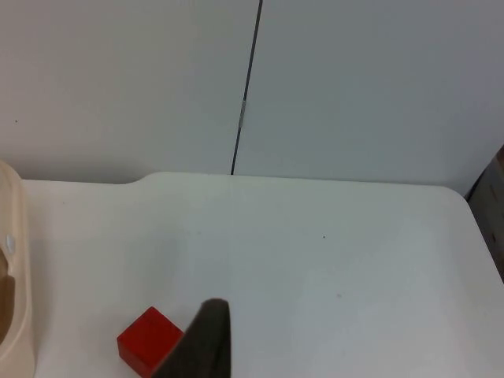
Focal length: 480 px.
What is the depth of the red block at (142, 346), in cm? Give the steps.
Real size ≈ 6.4 cm
Edges: (127, 364), (168, 318)
Size in pixels = sqrt((168 - 127)^2 + (364 - 318)^2) = 62 px
Depth = focal length * real size / size in pixels = 480 * 6.4 / 62 = 49.5 cm
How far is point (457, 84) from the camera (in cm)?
63.1
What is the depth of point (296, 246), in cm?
66.1
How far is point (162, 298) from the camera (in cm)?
58.2
